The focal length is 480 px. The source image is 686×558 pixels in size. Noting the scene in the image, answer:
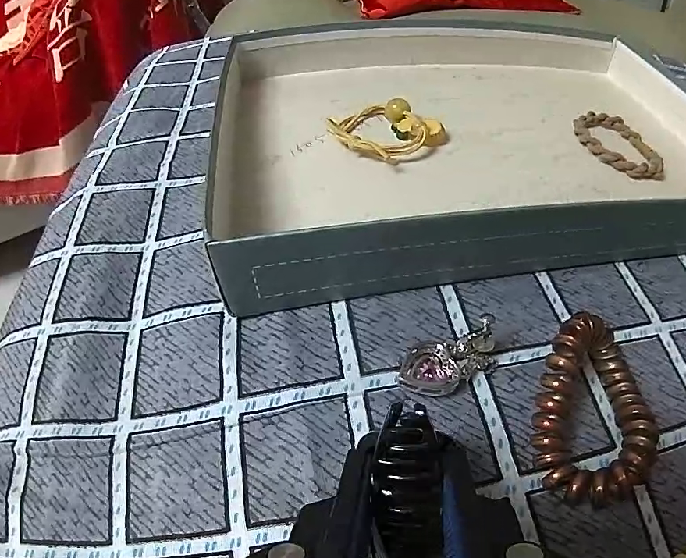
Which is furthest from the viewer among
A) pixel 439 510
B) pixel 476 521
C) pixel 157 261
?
pixel 157 261

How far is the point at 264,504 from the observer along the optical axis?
121 millimetres

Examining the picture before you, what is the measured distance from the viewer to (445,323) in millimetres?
160

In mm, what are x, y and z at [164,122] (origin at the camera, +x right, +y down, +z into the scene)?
(-110, -97, 269)

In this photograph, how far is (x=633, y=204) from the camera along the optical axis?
0.153 m

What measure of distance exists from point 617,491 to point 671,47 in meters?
0.912

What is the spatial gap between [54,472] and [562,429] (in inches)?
6.27

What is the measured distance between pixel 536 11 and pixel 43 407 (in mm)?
918

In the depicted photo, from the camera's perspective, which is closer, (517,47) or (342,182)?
(342,182)

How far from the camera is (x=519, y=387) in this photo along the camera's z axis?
141mm

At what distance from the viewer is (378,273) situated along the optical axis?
0.162 m

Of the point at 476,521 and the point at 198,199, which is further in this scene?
the point at 198,199

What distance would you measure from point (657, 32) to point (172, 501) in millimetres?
1040

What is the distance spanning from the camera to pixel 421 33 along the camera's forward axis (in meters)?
0.298

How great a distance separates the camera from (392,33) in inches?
11.67

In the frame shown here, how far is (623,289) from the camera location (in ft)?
0.552

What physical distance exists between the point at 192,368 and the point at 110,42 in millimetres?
723

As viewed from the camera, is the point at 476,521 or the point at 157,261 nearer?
the point at 476,521

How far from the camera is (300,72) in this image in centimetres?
30.5

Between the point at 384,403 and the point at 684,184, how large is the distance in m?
0.215

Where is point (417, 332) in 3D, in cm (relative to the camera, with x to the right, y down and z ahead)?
(2.5, 1.8, 15.9)

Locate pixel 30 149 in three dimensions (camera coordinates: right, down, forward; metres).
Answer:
(-0.566, -0.247, 0.715)

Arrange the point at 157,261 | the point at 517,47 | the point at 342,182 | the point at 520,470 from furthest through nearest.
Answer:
the point at 517,47 > the point at 342,182 > the point at 157,261 > the point at 520,470
